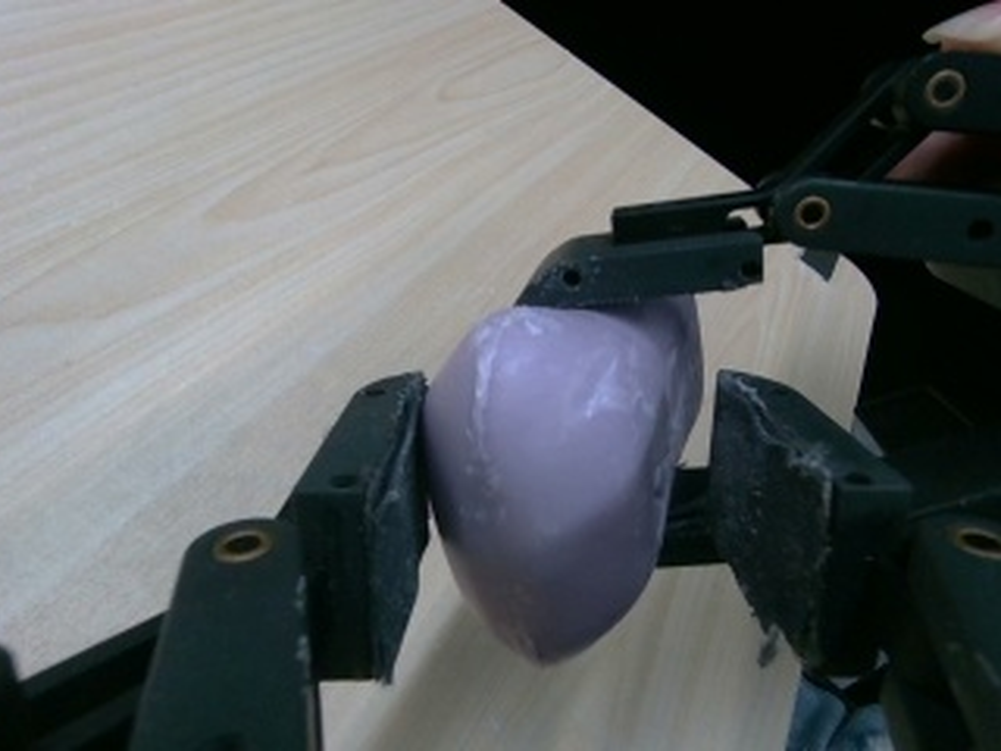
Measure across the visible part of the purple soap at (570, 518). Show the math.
Physical size ~ 5.0 cm
Edges: (558, 311), (579, 648)
Apparent size = sqrt((579 - 558)**2 + (648 - 311)**2) = 338 px
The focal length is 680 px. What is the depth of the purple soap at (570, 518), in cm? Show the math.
Distance from the camera = focal length * physical size / apparent size = 680 * 5.0 / 338 = 10.1 cm
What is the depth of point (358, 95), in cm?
32.4
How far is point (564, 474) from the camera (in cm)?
9.3
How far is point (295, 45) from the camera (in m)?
0.327
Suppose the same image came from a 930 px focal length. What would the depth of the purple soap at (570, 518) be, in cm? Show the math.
Distance from the camera = focal length * physical size / apparent size = 930 * 5.0 / 338 = 13.8 cm
